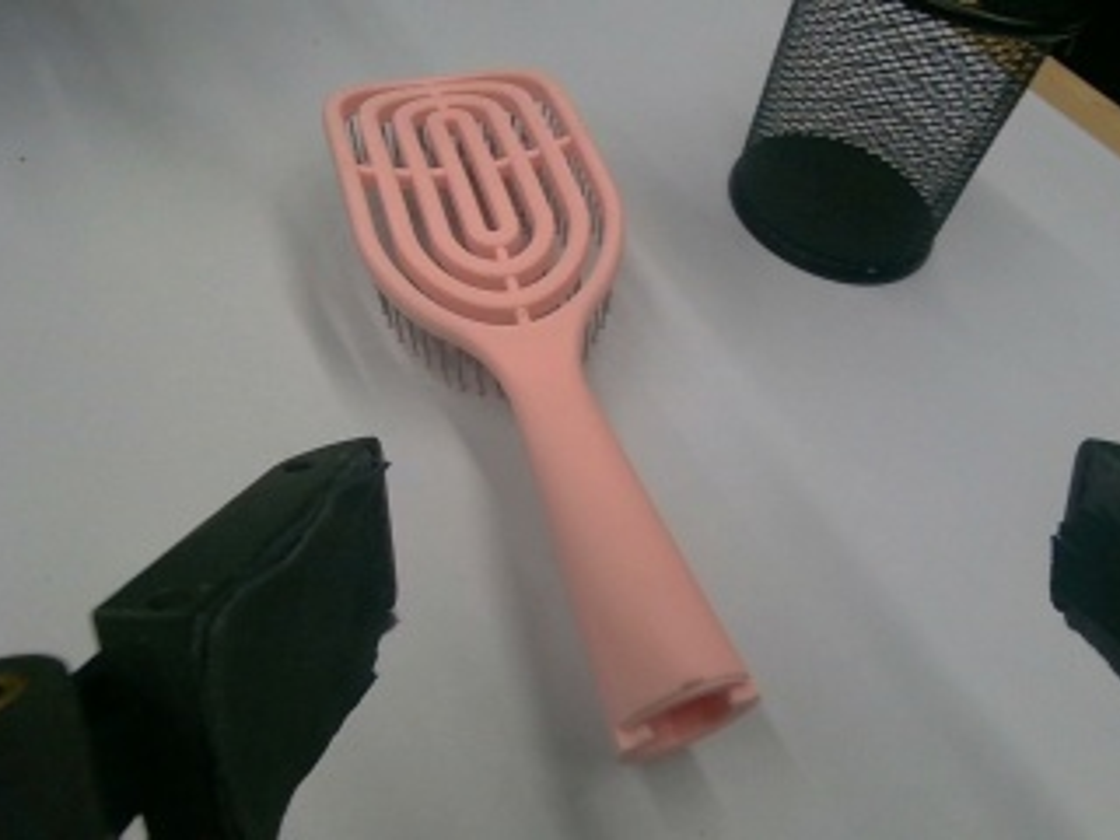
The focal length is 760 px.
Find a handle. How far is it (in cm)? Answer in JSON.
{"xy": [677, 687], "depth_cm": 14.0}
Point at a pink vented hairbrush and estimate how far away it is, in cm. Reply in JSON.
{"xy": [481, 194], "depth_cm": 22.0}
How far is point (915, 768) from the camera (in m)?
0.18
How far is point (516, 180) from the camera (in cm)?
22.0
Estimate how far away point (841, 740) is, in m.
0.18
